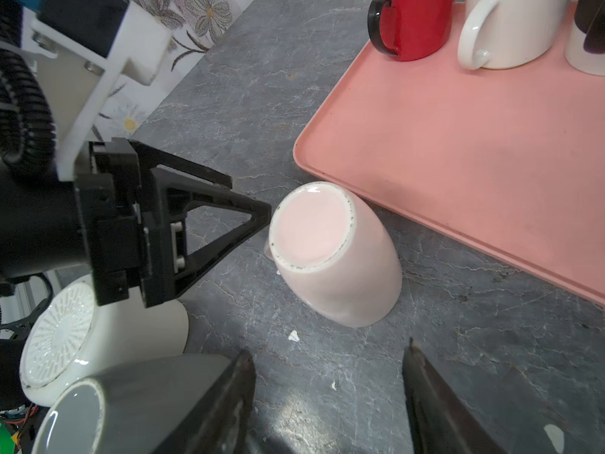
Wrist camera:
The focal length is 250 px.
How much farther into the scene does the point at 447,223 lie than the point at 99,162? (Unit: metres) ~0.050 metres
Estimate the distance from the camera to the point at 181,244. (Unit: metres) ~0.154 metres
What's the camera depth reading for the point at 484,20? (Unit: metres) ~0.196 metres
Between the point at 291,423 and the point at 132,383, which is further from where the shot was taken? The point at 291,423
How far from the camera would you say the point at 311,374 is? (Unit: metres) ~0.211 metres
